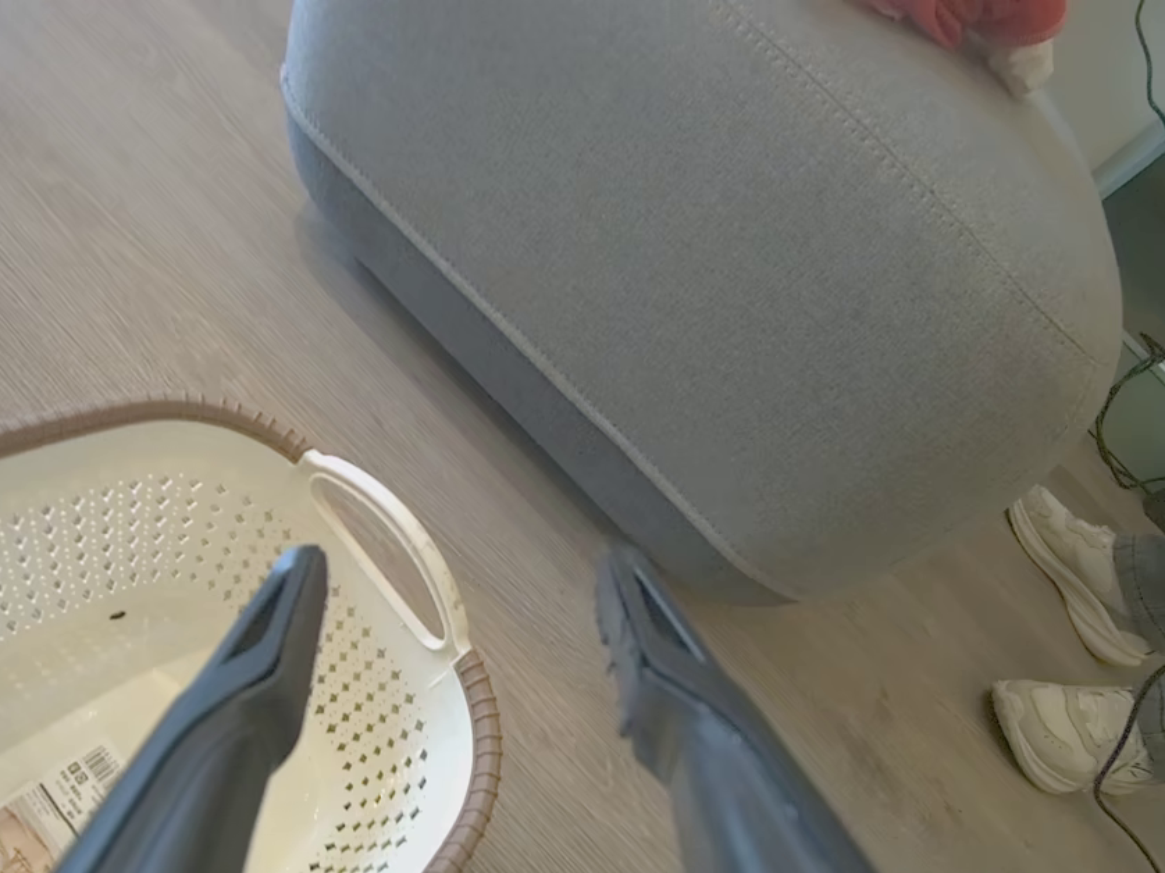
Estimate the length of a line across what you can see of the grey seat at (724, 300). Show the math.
Real size ≈ 45.4 cm
Opposite edges: (398, 300), (1119, 300)
Apparent size = 1119 − 398 = 721 px
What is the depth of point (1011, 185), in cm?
33.9
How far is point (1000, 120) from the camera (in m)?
0.375
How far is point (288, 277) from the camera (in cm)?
57.2
